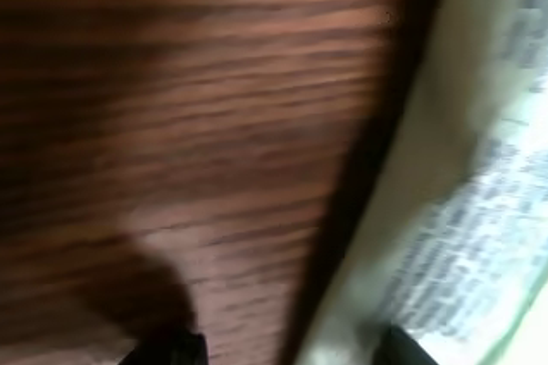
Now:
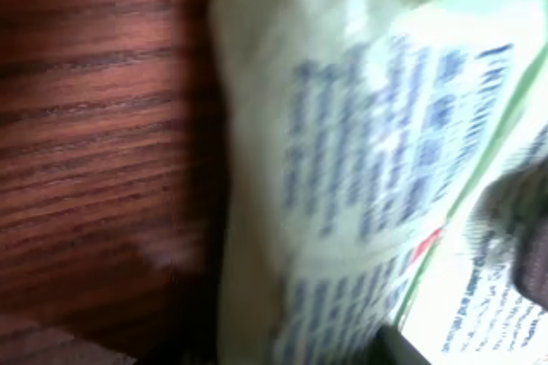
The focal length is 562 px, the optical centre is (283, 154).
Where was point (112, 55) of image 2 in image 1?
out of view
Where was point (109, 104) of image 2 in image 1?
[286, 6]
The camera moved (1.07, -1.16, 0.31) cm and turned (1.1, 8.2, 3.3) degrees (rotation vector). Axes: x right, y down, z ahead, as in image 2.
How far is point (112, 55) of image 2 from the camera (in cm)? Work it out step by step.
Same point in image 1: out of view, so can't triangulate
Estimated depth ≈ 6.8 cm
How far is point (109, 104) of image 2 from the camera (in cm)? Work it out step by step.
Same point in image 1: (286, 6)
Lens distortion: small
Corrected for the turn = (286, 6) rotated by (-1.1, -8.2, -3.3) degrees = (197, 18)
Parallax in x = 197 − 109 = 88 px
Pixels from centre = 197 − 283 = -86 px
Depth = (focal length × move right − pixels from centre × move ahead) / parallax = (562 × 1.07 − (-86) × 0.31) / 88 = (601.34 − (-26.66)) / 88 = 628 / 88 = 7.1 cm
